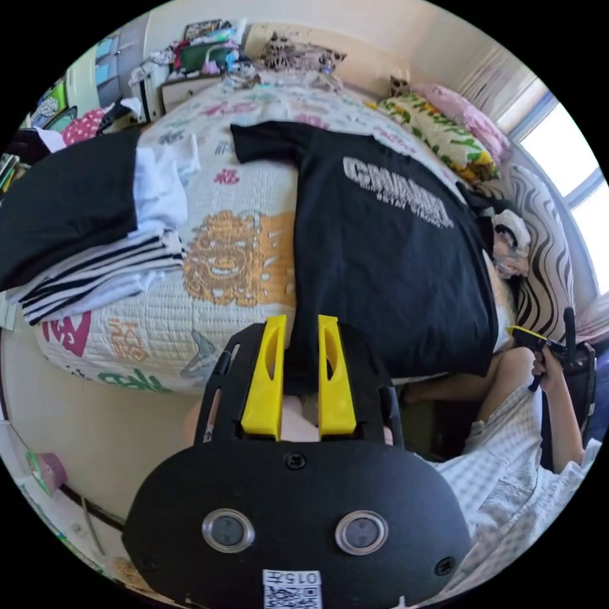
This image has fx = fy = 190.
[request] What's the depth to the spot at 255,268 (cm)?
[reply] In this image, the depth of the spot at 255,268 is roughly 27.8cm.
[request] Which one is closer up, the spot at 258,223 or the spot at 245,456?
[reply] From the camera's viewpoint, the closer of the spot at 258,223 and the spot at 245,456 is the spot at 245,456.
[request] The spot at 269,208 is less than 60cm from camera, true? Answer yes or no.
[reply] Yes
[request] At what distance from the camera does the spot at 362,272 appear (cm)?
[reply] The range from the camera to the spot at 362,272 is 31.7cm.
